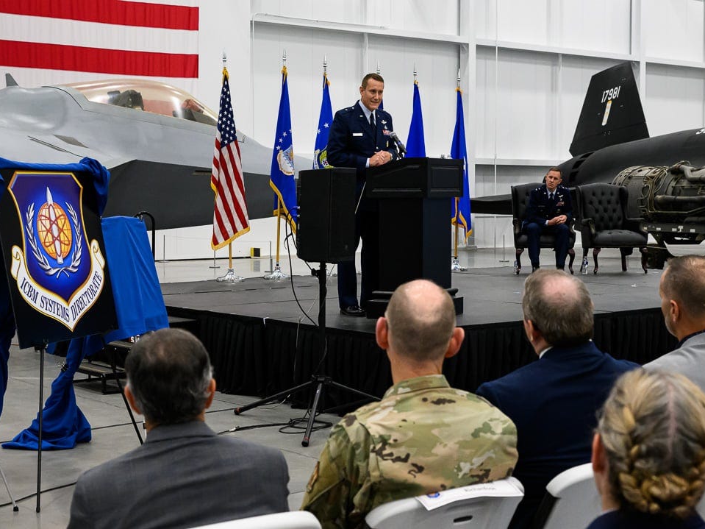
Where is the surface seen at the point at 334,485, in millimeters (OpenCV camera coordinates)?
(-37, 442, 1680)

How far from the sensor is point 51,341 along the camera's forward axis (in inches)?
123

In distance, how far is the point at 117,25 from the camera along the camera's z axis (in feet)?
42.5

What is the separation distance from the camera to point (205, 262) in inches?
515

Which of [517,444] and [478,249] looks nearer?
[517,444]

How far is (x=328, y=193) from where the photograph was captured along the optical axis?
13.9 feet

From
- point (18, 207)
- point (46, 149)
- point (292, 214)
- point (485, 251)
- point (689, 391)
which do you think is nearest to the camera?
point (689, 391)

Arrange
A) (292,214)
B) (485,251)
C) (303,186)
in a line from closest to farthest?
1. (303,186)
2. (292,214)
3. (485,251)

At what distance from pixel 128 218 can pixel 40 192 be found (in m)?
0.70

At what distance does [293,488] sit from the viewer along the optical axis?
330cm

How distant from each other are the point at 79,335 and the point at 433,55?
14649mm

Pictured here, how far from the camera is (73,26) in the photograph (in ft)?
41.4

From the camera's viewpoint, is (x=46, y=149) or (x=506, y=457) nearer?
(x=506, y=457)

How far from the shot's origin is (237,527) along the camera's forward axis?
1241mm

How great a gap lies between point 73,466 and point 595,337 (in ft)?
10.3

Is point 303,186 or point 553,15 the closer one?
point 303,186

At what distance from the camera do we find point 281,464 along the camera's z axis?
1.56m

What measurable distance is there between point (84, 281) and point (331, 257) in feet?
4.29

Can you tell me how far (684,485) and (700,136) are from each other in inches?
485

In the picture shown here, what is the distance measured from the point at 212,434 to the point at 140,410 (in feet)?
0.51

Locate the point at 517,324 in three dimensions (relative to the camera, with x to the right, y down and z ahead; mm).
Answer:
(949, 343, 4822)

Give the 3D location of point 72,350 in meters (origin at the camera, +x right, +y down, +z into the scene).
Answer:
(-1.26, 0.39, 3.81)

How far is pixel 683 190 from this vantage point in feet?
35.2
